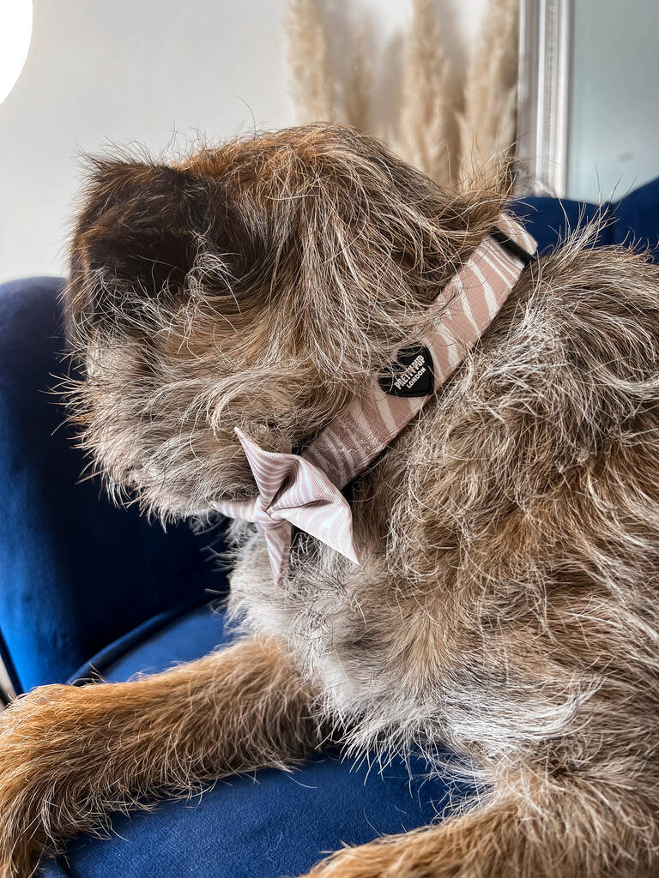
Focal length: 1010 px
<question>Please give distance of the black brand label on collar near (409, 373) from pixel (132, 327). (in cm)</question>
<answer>12.7 centimeters</answer>
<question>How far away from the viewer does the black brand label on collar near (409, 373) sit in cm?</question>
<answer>44.9 centimeters</answer>
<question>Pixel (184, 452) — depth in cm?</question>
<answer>47.6 centimeters</answer>
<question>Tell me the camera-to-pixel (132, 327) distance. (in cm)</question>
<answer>45.9 centimeters</answer>
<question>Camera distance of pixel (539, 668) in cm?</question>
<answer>42.2 centimeters</answer>
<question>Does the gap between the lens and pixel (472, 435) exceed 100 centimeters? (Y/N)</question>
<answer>N</answer>
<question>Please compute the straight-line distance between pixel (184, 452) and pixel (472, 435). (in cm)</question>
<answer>13.5 centimeters</answer>
